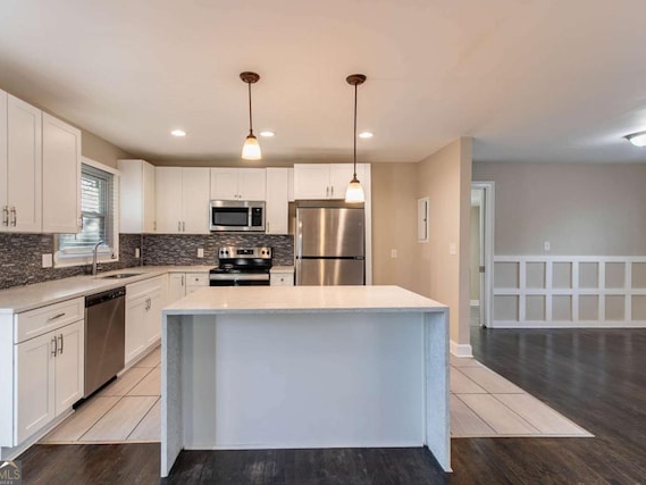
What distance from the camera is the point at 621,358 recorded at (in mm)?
3832

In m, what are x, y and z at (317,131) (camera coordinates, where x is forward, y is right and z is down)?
(3.56, -0.06, -1.10)

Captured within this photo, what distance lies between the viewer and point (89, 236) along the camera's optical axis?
12.1ft

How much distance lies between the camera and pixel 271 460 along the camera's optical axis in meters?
2.03

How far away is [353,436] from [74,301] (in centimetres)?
205

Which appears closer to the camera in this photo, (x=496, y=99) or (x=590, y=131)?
(x=496, y=99)

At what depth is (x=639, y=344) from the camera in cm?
436

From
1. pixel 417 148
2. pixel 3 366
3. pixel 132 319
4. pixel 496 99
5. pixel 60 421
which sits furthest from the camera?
pixel 417 148

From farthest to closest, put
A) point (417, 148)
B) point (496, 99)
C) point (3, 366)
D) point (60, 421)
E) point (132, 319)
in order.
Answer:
point (417, 148), point (132, 319), point (496, 99), point (60, 421), point (3, 366)

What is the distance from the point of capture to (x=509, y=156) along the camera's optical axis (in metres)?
4.70

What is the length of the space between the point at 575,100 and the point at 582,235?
3.06 m

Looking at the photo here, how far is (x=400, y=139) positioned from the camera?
3.87 meters

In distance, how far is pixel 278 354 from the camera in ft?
7.08

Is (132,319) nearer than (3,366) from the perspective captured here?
No

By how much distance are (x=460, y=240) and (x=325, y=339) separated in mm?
2256

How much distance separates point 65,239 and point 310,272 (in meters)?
2.52

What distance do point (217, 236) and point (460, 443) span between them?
3.72 metres

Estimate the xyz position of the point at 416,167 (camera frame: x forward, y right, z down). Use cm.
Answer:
(504, 129, -104)

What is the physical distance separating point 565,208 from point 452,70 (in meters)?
3.86

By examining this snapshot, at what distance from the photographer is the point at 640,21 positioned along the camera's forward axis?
1813 millimetres

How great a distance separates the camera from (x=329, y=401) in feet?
7.15

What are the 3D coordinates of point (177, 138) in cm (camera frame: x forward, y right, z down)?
(380, -156, -112)

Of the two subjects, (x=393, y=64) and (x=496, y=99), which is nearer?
(x=393, y=64)
